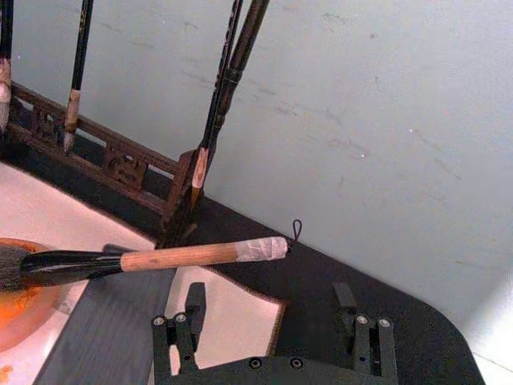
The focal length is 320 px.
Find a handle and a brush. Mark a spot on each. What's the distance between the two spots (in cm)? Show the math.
Handle: pixel (262, 249), depth ≈ 20.5 cm
Brush: pixel (24, 269), depth ≈ 20.7 cm
Offset in the image plane ≈ 15.8 cm
Depth offset = 20.7 − 20.5 = 0.2 cm
Total distance = √(offset in the image plane² + depth offset²) = √(15.8² + 0.2²) = 15.8 cm
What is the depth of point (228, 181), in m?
0.481
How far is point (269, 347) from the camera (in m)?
0.290
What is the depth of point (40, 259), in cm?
21.2
